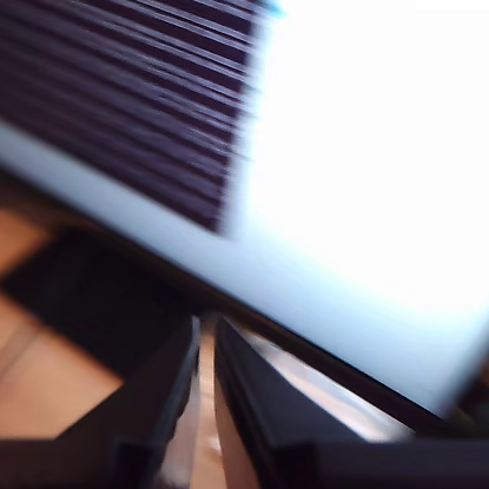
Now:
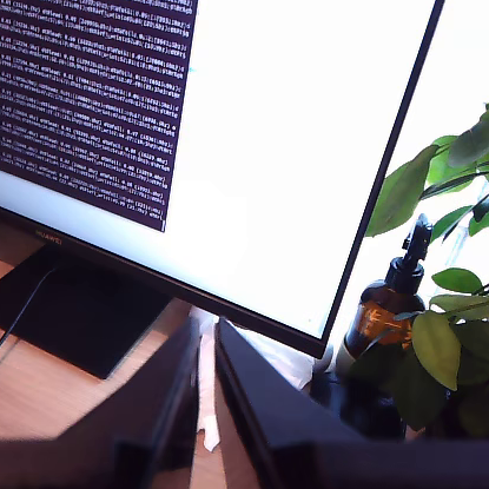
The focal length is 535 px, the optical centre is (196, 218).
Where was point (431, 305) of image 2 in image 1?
out of view
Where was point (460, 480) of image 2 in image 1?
on the gripper
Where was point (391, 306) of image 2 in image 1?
out of view
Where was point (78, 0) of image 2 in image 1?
out of view
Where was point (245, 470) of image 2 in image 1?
on the gripper
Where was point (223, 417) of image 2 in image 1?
on the gripper
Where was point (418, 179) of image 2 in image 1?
out of view
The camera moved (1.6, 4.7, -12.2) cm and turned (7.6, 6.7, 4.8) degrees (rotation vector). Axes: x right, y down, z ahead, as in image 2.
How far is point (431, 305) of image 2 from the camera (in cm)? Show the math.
Same point in image 1: out of view, so can't triangulate
Depth ≈ 40.7 cm
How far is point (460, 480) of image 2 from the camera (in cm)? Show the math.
Same point in image 1: it moves with the camera, so can't triangulate
Depth ≈ 5.2 cm
